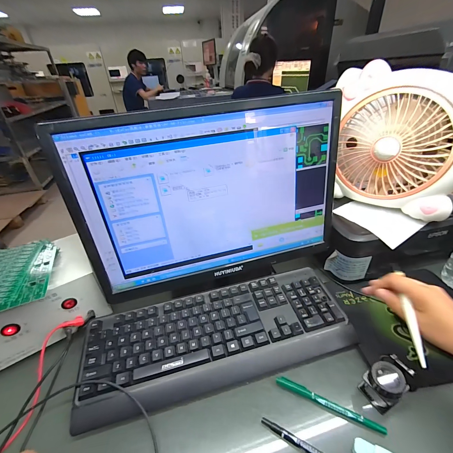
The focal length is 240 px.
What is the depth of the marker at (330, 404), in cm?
32.3
